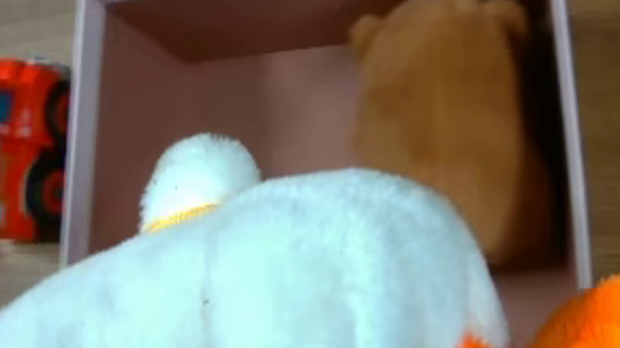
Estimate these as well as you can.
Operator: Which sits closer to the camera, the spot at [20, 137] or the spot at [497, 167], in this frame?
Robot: the spot at [497, 167]
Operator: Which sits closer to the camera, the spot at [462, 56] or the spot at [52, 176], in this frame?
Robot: the spot at [462, 56]
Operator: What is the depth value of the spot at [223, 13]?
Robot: about 31.5 cm
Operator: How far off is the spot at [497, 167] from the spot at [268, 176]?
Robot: about 14.0 cm
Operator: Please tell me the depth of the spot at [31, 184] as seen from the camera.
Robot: about 34.8 cm
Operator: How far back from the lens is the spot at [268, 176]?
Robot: about 34.8 cm
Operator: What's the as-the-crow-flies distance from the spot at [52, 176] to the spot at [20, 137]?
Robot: about 2.7 cm
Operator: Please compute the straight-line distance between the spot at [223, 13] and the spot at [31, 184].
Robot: about 13.0 cm
